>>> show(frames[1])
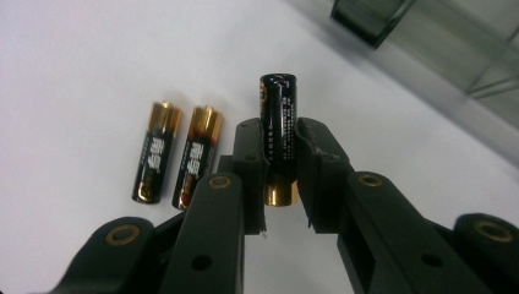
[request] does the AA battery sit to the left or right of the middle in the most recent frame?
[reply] left
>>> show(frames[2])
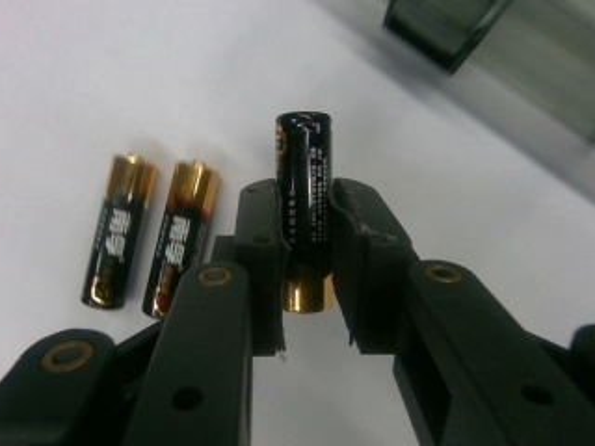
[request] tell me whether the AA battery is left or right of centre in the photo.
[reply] left
